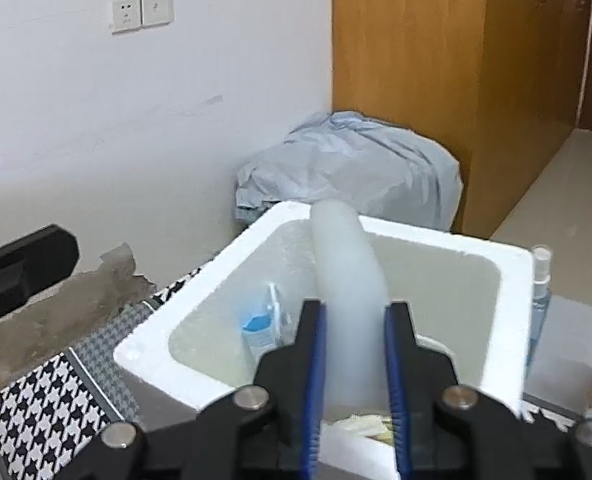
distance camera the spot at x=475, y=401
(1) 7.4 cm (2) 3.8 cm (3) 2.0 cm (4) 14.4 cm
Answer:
(1)
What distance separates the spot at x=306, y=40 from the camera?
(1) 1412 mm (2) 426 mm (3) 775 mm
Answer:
(1)
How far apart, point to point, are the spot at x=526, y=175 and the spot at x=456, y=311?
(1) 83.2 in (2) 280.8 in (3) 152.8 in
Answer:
(1)
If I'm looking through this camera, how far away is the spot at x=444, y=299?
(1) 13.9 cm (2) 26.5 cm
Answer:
(2)
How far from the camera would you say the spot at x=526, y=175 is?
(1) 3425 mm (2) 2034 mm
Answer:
(2)
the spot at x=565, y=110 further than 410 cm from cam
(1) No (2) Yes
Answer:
(1)
